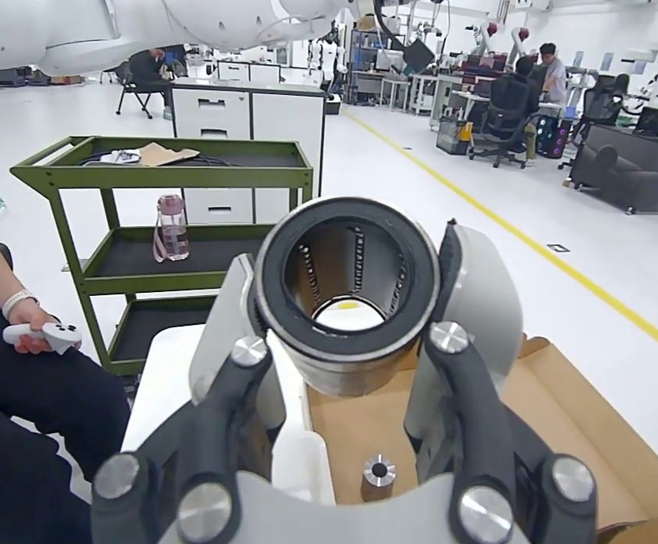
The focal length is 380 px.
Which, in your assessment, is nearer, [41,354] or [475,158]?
[41,354]

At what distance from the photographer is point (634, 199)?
8.158ft

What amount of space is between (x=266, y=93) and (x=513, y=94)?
2761 mm

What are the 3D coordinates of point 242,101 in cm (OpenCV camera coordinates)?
(-39.2, -76.2, 166.6)

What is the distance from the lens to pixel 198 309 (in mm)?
1439

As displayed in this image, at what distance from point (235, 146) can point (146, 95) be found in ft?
14.134

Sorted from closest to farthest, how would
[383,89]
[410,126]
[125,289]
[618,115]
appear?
[125,289] → [618,115] → [410,126] → [383,89]

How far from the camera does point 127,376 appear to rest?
122.8cm

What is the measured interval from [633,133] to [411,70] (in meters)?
3.018

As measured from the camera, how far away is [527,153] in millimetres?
3617

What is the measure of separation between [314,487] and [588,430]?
0.404m

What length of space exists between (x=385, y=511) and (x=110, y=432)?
88.0 centimetres

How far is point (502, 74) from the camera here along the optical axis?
3.512 meters

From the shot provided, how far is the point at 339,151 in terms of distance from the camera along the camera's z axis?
370.2 cm

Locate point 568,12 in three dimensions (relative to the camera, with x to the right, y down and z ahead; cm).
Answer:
(355.1, -388.6, 493.4)

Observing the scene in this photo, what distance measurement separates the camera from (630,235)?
2.283 m

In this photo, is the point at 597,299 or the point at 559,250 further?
the point at 559,250

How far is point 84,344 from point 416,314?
1.679 metres

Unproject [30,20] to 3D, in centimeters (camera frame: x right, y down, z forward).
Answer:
(-32.4, -27.1, 39.4)

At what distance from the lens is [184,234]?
123.8cm

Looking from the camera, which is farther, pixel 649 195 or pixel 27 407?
pixel 649 195

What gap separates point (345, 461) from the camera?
1.626 ft

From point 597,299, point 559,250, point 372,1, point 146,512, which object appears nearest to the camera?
point 146,512
